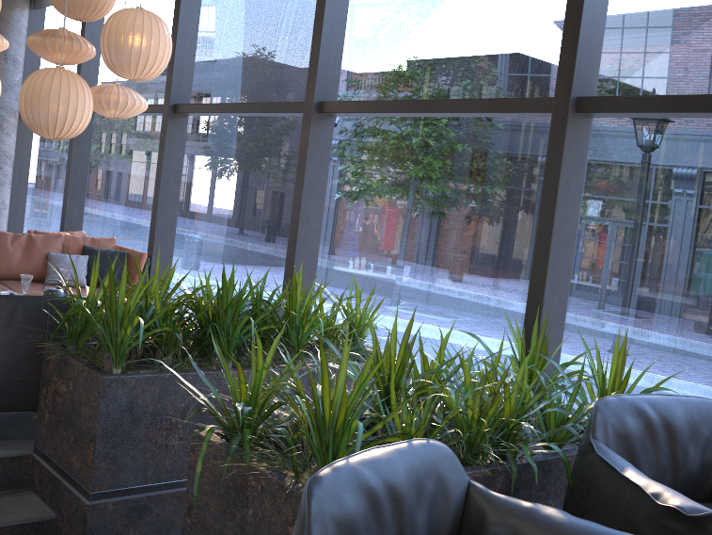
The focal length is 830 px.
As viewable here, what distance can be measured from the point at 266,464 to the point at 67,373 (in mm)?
1685

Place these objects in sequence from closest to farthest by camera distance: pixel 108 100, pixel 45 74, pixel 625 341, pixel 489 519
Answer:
1. pixel 489 519
2. pixel 625 341
3. pixel 45 74
4. pixel 108 100

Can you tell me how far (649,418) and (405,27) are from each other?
3.04 metres

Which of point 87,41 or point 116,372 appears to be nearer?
point 116,372

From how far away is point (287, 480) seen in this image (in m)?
2.56

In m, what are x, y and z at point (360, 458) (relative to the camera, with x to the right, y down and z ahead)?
(0.01, 0.50, 2.23)

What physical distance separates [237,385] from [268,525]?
60 centimetres

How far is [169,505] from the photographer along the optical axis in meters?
3.84

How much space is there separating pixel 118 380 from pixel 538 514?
1947 millimetres

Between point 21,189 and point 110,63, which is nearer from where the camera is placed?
point 110,63

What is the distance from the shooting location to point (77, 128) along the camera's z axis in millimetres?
5481

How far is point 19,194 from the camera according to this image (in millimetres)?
10203

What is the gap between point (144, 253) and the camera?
716cm

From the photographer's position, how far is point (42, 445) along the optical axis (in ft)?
13.2

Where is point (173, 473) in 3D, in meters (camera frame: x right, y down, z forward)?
(-0.83, 0.93, 3.83)

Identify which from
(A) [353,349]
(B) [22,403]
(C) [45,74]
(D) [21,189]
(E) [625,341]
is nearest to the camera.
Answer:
(E) [625,341]

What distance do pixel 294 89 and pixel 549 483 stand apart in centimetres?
376

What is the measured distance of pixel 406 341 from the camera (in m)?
3.36

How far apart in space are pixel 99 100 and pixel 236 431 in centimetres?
358

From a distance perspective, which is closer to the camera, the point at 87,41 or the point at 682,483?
the point at 682,483

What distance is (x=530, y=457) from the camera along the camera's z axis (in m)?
2.91

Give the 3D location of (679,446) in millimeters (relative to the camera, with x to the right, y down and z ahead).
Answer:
(1199, 663, 3107)

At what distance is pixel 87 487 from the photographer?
3.61 m
